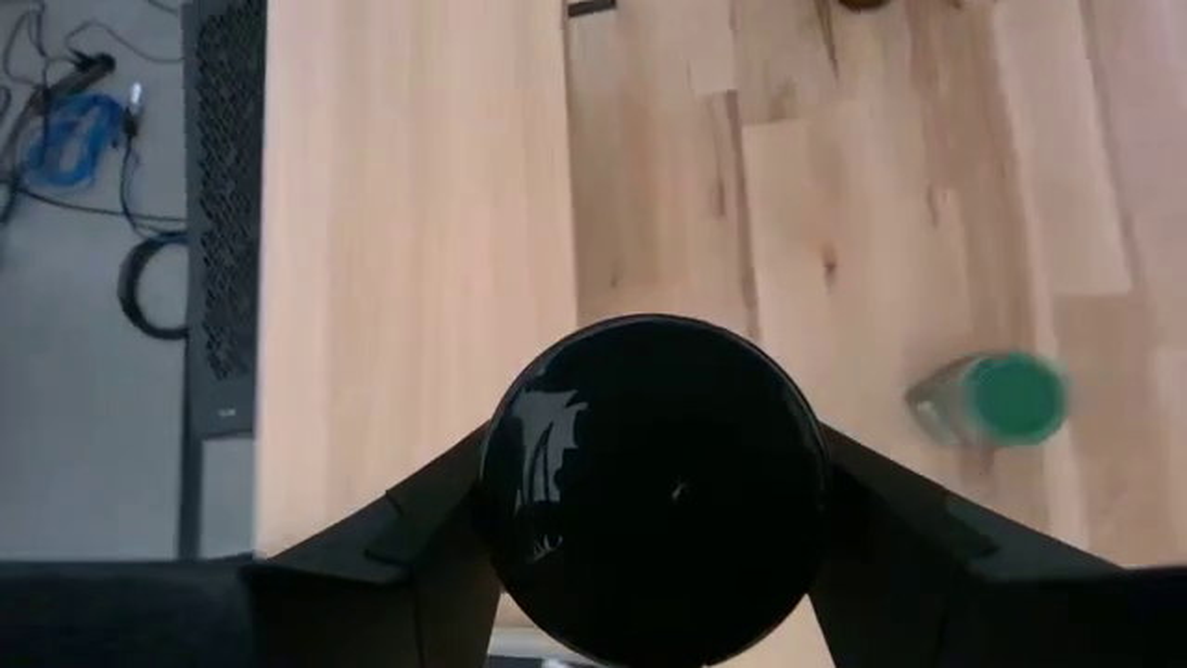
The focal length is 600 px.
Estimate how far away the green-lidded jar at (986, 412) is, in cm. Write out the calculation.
Actual size ≈ 4.5 cm
Edge pixels: (986, 353), (986, 446)
Size in pixels = 446 - 353 = 93 px
Distance from the camera = focal length · actual size / size in pixels = 600 · 4.5 / 93 = 29.0 cm
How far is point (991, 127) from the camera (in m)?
0.398
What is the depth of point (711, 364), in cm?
8.0
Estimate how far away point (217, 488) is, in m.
1.395
